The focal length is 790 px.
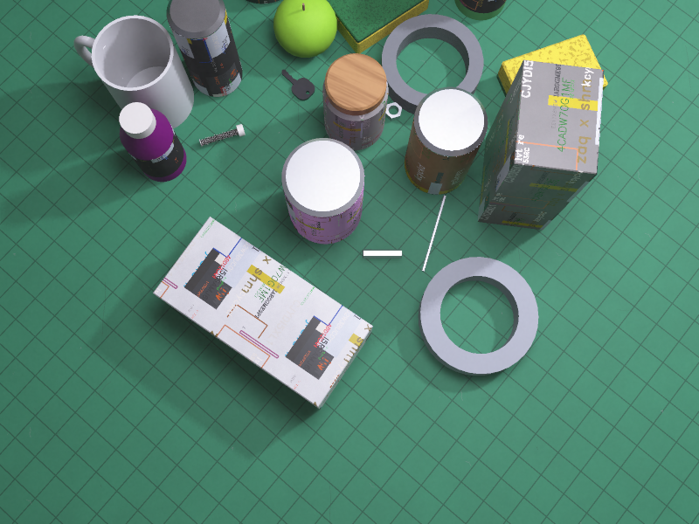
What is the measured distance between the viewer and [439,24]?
83.0cm

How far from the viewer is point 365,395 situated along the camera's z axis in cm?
77.2

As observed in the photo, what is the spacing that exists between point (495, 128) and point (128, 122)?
343 mm

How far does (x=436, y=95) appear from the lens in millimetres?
708

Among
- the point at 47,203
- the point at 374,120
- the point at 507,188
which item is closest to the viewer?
the point at 507,188

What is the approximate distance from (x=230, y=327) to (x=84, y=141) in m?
0.270

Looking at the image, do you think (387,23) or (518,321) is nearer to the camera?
(518,321)

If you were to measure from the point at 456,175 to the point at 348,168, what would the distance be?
0.118 metres

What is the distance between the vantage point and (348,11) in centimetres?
82.4

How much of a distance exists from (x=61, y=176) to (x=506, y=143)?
451 mm

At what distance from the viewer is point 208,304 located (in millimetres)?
725

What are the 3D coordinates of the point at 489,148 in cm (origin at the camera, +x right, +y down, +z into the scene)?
(13.9, -11.3, 78.9)

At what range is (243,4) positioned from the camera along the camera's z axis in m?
0.860

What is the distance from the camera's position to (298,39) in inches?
31.43

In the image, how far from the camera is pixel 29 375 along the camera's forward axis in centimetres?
77.3

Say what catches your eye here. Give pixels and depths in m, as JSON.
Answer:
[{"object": "jar", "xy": [355, 100], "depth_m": 0.725}]

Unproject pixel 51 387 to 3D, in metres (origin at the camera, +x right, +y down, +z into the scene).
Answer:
(-0.290, 0.122, 0.771)

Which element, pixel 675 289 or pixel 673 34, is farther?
pixel 673 34
